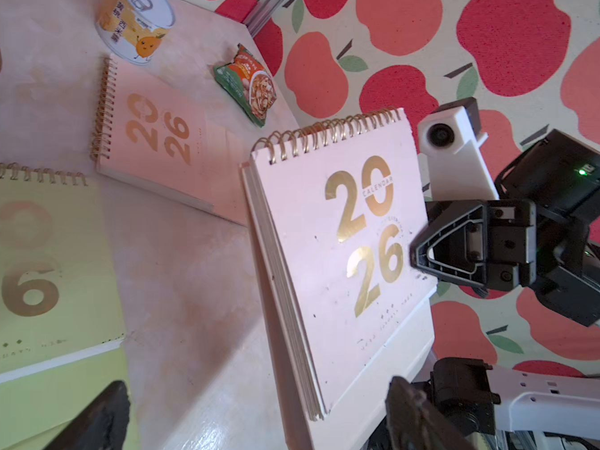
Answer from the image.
- Distance (the tin at pixel (136, 17), the surface at (451, 437)): 41.6 cm.
- depth order the surface at (97, 231) vs the tin at pixel (136, 17) - farther: The tin at pixel (136, 17).
- closer to camera (the surface at (49, 335) vs the surface at (224, 89)): The surface at (49, 335).
- the surface at (283, 145) camera depth: 13.6 cm.
- estimated depth of the surface at (451, 437): 7.5 cm.
- the surface at (152, 119) z-depth: 32.6 cm.
